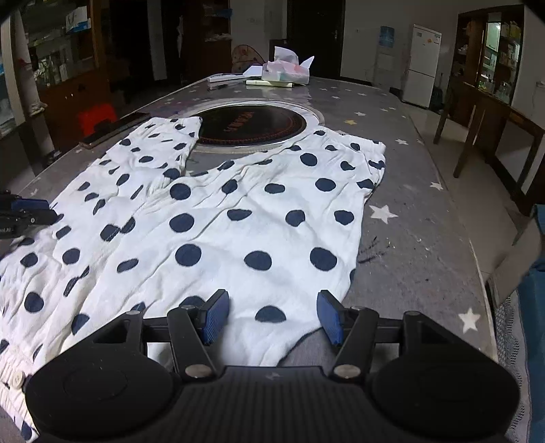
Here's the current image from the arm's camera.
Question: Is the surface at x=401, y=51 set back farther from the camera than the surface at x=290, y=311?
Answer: yes

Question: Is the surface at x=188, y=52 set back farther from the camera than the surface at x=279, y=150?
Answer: yes

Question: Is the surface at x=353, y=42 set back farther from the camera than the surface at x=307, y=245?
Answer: yes

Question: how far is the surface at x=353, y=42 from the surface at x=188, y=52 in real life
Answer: around 280cm

